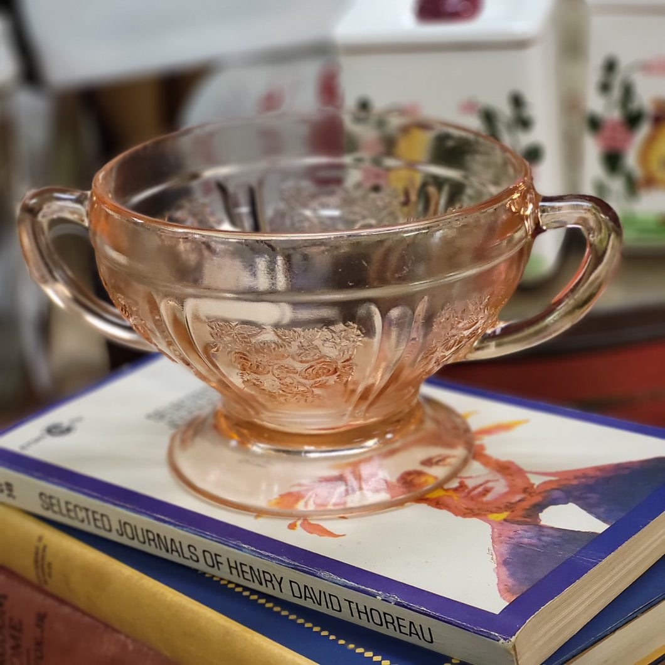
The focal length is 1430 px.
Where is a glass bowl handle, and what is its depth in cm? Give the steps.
Pixel: (578, 285)
Edges: (494, 357), (608, 206)
Apparent size = sqrt((608 - 494)**2 + (357 - 206)**2) = 189 px
Physical size ~ 4.4 cm
Distance from the camera = focal length * physical size / apparent size = 1430 * 4.4 / 189 = 33.3 cm
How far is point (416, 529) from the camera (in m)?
0.322
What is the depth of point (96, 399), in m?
0.395
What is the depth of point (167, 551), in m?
0.333
